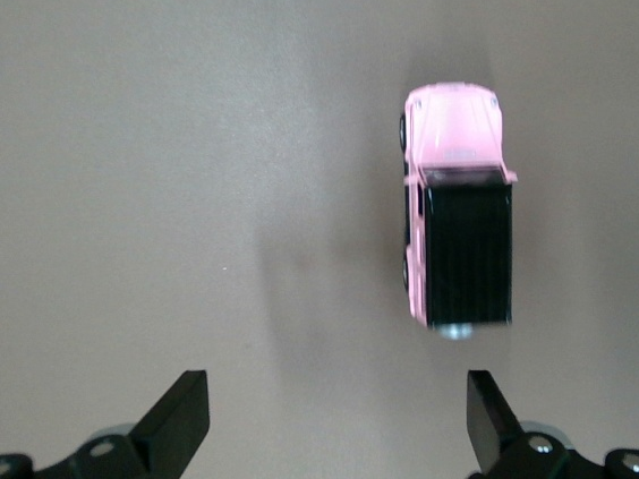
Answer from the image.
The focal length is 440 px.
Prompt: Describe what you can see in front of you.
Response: A pink toy jeep with a black roof sits on a plain grey surface, seen from above with its hood pointing toward the top of the picture. Your two black gripper fingers are open at the bottom edge, and nothing is held between them.

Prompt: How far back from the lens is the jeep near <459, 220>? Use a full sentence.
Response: Relative to the camera, the jeep near <459, 220> sits at a depth of 7.0 in.

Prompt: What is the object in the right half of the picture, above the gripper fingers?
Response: A pink and black toy jeep

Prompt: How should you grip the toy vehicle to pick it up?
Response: Close your fingers gently on its two long sides, keeping clear of the side mirrors.

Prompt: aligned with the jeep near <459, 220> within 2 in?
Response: no

